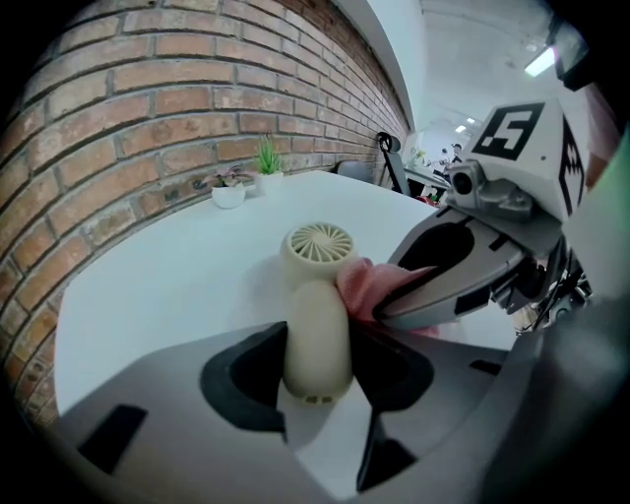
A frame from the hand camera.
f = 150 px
A string stretched from the small cream plastic handheld fan at (x=320, y=253) to pixel (x=188, y=257) would measure 16.7 cm.
A string stretched from pixel (x=344, y=249) to pixel (x=294, y=239) would measure 4.1 cm.
A string stretched from pixel (x=376, y=244) to pixel (x=376, y=172) would measure 138.9 cm.
A string stretched from pixel (x=239, y=173) to pixel (x=285, y=203) would measure 10.2 cm.
The camera sees pixel (x=344, y=249) at a depth of 11.9 cm.
In camera coordinates, the small cream plastic handheld fan at (x=320, y=253) has a depth of 11.5 cm.
The distance from the camera to pixel (x=376, y=244) is 20.8 cm.
Pixel (x=285, y=203) appears at a camera distance of 28.4 cm.
